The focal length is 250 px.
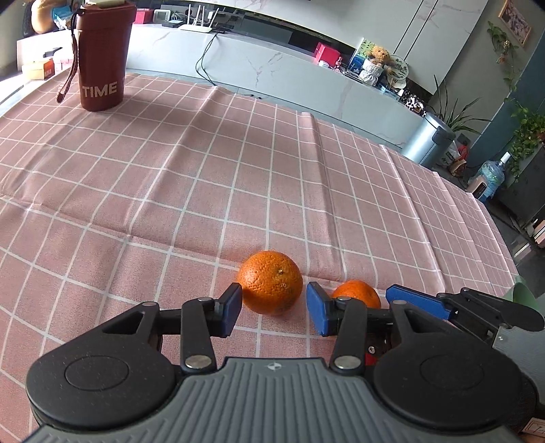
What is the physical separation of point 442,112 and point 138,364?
2292 millimetres

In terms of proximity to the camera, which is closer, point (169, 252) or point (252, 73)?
point (169, 252)

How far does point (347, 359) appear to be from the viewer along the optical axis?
2.41 inches

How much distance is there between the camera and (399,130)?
1594 mm

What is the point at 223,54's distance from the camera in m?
1.23

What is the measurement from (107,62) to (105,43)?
29 mm

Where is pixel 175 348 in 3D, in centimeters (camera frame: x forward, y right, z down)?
(14.3, -6.3, 7.8)

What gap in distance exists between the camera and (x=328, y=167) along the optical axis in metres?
0.34

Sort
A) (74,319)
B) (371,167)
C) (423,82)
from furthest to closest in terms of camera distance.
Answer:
(423,82) → (371,167) → (74,319)

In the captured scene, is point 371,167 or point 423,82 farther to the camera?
point 423,82

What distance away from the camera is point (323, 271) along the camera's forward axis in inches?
8.85

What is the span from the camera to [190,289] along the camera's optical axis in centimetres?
17.5

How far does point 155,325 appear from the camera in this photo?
3.13 inches

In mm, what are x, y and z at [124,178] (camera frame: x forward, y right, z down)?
(215, -146, -49)

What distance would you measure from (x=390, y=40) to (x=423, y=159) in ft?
2.92

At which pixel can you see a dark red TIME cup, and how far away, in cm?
(102, 58), 21.3 cm

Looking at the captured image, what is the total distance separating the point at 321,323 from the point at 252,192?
17.8 centimetres

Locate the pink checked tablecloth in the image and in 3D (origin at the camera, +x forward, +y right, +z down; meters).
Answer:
(170,191), at (0.224, -0.097, -0.034)

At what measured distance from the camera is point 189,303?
97mm
